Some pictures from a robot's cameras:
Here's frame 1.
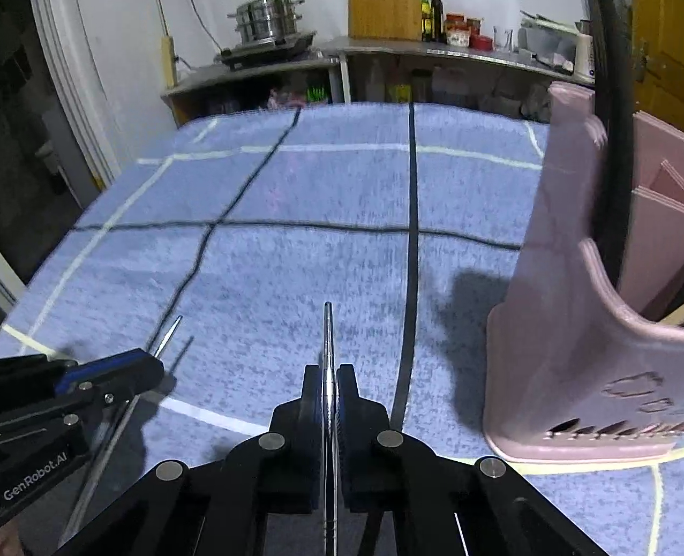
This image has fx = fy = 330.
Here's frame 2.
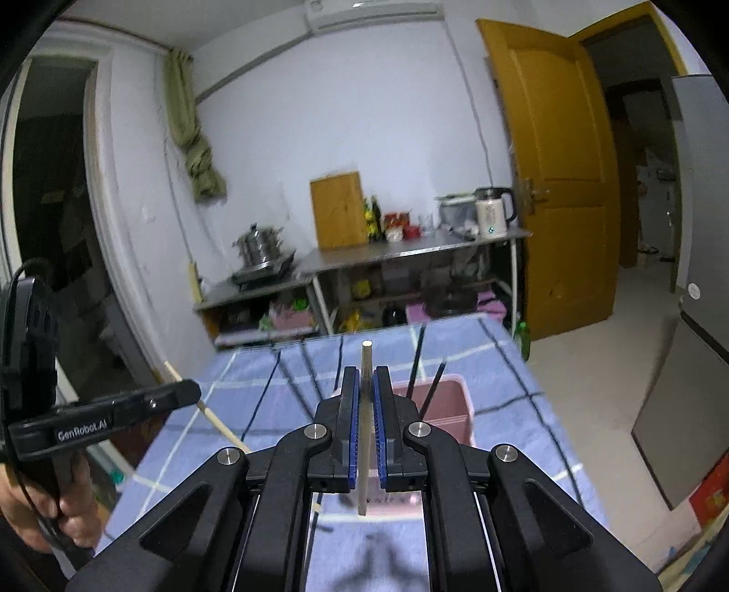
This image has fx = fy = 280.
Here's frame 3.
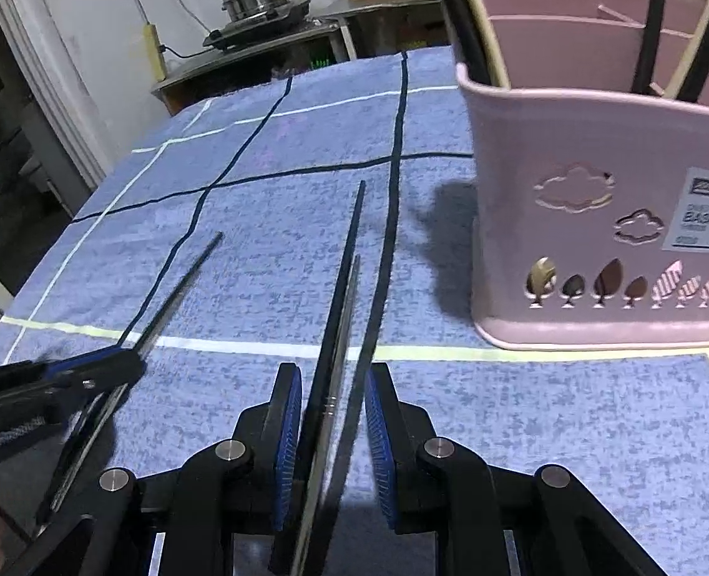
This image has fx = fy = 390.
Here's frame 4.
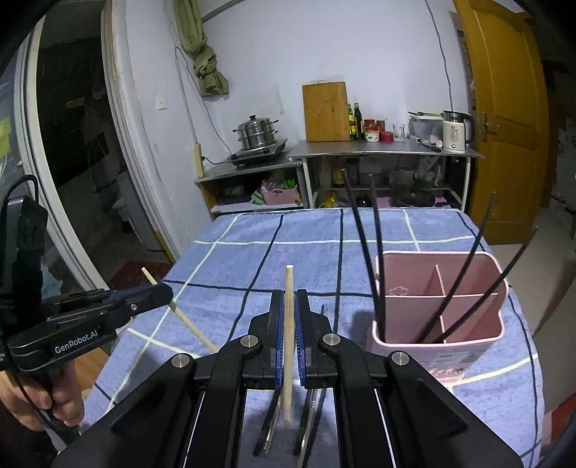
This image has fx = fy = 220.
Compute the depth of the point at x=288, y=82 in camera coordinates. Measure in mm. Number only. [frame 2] 1300
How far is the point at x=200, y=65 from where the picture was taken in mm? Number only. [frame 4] 1145
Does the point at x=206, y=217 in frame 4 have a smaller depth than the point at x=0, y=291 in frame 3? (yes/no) No
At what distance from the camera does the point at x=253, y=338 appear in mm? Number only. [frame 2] 1479
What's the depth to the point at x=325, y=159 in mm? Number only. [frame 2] 1514
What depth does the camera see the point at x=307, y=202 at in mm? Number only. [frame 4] 1334
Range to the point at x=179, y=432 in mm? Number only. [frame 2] 461
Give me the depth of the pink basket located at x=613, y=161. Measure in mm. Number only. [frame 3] 85
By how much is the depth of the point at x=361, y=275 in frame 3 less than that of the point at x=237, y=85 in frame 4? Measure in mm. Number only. 1167
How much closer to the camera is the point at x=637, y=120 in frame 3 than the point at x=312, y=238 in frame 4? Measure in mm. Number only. 439
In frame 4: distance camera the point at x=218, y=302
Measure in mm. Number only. 396
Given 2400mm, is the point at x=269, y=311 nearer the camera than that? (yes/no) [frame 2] Yes
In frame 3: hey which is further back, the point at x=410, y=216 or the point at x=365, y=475 point at x=410, y=216
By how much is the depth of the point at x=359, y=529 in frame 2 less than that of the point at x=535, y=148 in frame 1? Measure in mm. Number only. 84
